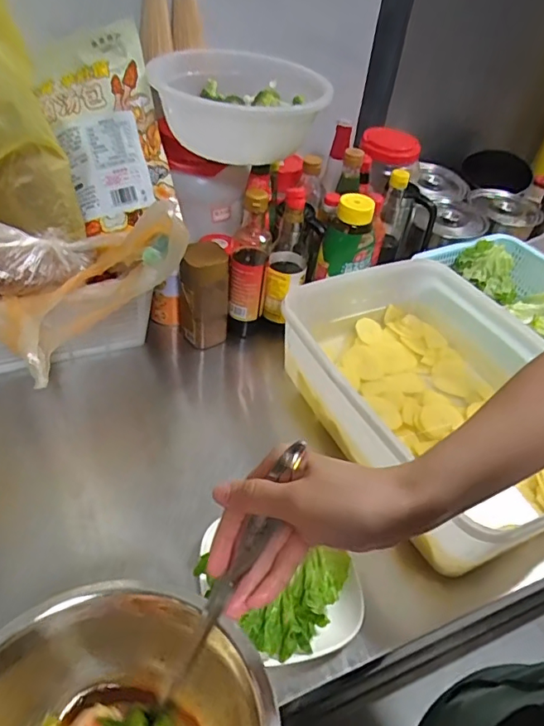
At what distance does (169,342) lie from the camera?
946 millimetres

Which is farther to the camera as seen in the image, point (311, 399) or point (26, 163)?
point (311, 399)

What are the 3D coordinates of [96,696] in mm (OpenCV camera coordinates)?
(-140, 266, 408)

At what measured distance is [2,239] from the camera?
0.644 metres

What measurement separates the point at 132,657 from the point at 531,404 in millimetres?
349

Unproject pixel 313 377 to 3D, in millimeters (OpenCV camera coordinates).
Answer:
(58, 20, 721)

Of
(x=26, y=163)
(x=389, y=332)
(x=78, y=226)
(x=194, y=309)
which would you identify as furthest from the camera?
(x=389, y=332)

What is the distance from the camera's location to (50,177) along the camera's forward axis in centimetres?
68.6

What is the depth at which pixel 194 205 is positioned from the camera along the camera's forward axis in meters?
0.874

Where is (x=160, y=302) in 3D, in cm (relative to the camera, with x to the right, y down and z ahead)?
(-19.3, -10.4, 88.9)

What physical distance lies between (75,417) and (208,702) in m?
0.578

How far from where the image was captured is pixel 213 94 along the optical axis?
0.850 m

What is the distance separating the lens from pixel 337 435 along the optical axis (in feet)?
2.415

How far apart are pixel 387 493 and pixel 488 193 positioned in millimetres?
1552

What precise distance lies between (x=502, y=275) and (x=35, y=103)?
93.2 cm

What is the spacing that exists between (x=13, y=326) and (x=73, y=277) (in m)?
0.100

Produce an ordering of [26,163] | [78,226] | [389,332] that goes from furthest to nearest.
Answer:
[389,332] > [78,226] > [26,163]

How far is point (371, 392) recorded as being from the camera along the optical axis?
30.49 inches

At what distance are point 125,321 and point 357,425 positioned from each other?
1.334ft

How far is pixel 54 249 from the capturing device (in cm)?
68.0

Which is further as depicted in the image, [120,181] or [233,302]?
[233,302]

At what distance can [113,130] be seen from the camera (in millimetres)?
780

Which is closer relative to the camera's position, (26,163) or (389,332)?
(26,163)
